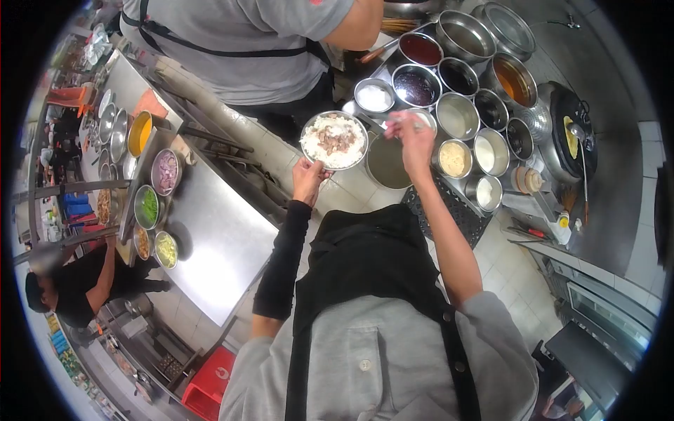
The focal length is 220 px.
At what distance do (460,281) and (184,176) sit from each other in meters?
0.925

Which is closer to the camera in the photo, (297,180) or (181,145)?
(297,180)

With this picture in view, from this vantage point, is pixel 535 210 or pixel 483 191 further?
pixel 535 210

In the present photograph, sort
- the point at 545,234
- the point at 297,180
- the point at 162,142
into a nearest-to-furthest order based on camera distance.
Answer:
the point at 297,180 → the point at 162,142 → the point at 545,234

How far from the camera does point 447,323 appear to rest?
22.5cm

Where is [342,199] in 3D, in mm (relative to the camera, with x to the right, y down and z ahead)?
(0, -113, 1522)

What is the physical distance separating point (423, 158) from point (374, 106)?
11.97 inches

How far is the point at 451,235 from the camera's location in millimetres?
383

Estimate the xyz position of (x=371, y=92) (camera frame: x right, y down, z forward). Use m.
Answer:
(0.089, -0.382, 0.587)

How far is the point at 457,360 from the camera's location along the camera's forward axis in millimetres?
170

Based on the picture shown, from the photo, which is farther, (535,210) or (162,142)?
(535,210)

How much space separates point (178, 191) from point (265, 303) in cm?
60.8

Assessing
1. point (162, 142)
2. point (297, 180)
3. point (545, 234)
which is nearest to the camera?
point (297, 180)

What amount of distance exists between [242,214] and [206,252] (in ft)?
0.766

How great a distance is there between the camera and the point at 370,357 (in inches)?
7.41

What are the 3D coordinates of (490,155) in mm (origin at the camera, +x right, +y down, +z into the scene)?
(513, -209, 603)

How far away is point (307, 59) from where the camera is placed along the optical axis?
50.8cm

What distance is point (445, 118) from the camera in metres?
0.579

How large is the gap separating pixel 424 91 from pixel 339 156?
37.9 cm

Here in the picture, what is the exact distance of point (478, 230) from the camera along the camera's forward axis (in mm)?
1491

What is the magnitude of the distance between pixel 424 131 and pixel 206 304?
0.987 m

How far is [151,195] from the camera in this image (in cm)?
61.3

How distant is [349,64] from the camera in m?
0.977
